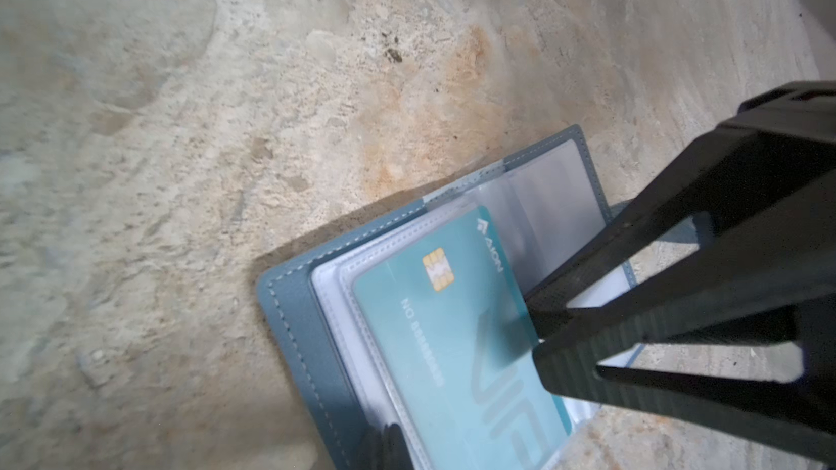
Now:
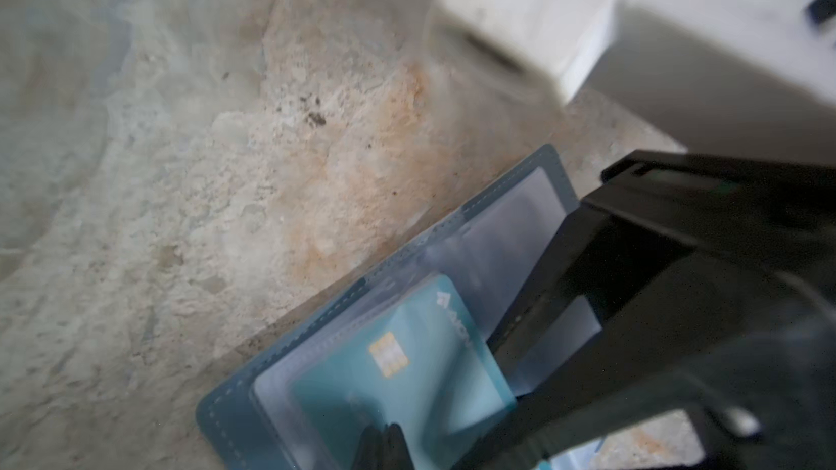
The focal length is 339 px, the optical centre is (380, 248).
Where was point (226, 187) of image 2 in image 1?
[314, 97]
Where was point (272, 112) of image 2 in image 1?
[357, 40]
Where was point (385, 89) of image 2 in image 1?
[453, 43]
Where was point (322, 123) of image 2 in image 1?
[399, 60]
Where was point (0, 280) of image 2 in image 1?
[108, 134]
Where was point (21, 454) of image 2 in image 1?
[111, 306]
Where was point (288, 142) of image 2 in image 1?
[369, 70]
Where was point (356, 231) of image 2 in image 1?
[421, 163]
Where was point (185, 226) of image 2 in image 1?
[277, 124]
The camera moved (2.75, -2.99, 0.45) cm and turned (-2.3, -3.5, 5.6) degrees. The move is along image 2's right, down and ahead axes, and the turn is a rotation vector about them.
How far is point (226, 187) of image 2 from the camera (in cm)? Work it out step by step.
Match in image 1: (314, 97)
Lens distortion: small, but non-square pixels can throw off triangulation
Depth by eye ≈ 10.2 cm
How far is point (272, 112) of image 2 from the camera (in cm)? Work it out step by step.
Match in image 1: (357, 40)
Lens distortion: small, but non-square pixels can throw off triangulation
Depth by eye ≈ 11.0 cm
